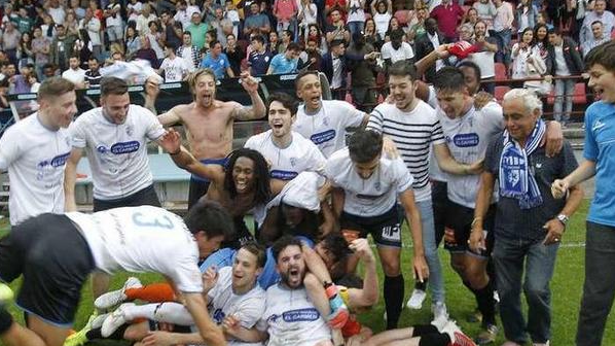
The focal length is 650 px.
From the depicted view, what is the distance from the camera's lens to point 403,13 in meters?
13.5

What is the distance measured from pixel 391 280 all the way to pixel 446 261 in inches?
99.5

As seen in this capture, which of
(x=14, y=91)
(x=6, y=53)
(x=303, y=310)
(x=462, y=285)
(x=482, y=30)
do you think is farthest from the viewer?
(x=6, y=53)

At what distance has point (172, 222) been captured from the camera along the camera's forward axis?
12.0 feet

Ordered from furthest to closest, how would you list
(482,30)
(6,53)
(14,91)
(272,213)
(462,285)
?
(6,53)
(14,91)
(482,30)
(462,285)
(272,213)

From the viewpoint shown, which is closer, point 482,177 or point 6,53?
point 482,177

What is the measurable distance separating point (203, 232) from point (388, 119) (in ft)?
6.75

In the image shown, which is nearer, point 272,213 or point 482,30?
point 272,213

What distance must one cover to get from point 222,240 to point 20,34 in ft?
53.0

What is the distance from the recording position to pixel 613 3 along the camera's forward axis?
1257 cm

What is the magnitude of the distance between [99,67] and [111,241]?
12.0 meters

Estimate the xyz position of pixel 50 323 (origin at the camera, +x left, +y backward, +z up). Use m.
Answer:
(1.41, -3.62, -0.83)

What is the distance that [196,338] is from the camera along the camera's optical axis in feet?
14.0

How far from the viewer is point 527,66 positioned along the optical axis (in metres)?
11.0

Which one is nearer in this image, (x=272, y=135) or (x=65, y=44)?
(x=272, y=135)

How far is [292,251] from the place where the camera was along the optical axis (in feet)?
14.1

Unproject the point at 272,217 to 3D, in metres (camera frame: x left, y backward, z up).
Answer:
(0.28, -5.16, -0.35)

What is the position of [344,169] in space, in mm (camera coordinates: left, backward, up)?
(-275, -4912, 26)

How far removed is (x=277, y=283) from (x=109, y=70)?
22.4ft

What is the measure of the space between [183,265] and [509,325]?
2.43m

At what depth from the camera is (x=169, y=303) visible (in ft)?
15.2

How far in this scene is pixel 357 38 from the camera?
11.8 meters

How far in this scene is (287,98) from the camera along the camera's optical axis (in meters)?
5.36
